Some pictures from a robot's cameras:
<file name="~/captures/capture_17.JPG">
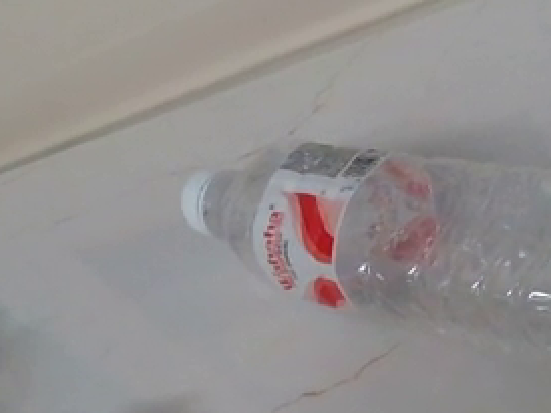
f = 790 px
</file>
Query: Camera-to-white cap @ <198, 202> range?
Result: Depth: 15.0 in.
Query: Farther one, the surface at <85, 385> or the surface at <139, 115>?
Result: The surface at <139, 115> sits farther back.
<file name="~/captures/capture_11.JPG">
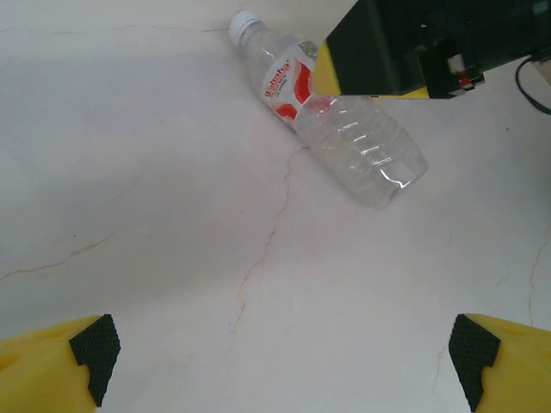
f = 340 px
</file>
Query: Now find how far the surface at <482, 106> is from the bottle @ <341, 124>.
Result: Close to 10.1 in.
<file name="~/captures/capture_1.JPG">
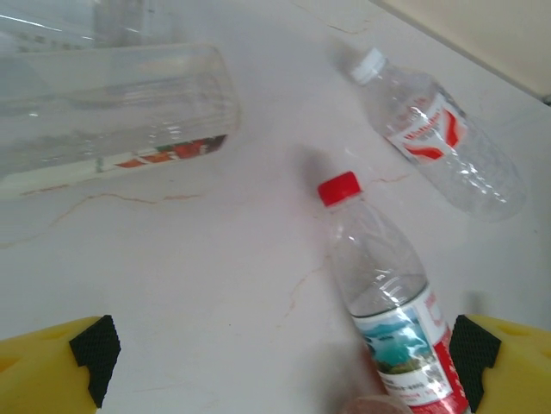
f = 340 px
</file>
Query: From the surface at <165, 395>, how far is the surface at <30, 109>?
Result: My estimate is 7.2 in.
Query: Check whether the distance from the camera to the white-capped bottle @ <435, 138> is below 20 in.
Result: yes
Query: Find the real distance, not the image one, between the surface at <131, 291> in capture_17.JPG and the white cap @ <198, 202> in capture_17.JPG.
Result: My estimate is 3.4 in.
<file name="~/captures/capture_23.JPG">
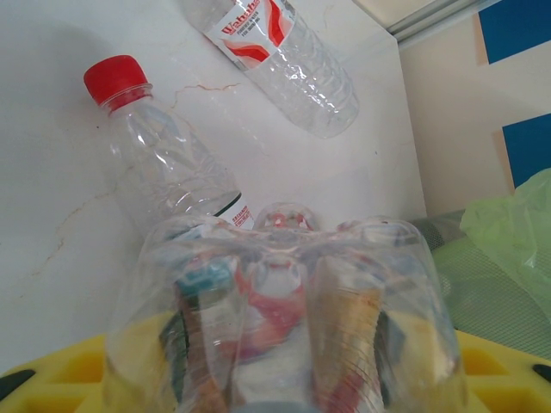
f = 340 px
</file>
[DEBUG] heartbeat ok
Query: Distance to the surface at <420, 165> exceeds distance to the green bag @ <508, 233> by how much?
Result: My estimate is 11.4 in.
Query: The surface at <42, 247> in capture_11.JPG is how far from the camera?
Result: Maybe 8.9 in.
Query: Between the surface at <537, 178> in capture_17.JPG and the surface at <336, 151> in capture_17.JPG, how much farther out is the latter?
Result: The surface at <336, 151> in capture_17.JPG is farther by 2.5 in.
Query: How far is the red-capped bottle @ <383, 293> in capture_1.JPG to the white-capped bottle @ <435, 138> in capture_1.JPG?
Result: I'd say 6.4 in.
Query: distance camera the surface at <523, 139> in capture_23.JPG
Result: Depth: 20.9 in.
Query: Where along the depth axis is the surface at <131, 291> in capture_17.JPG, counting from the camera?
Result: 17.3 in.
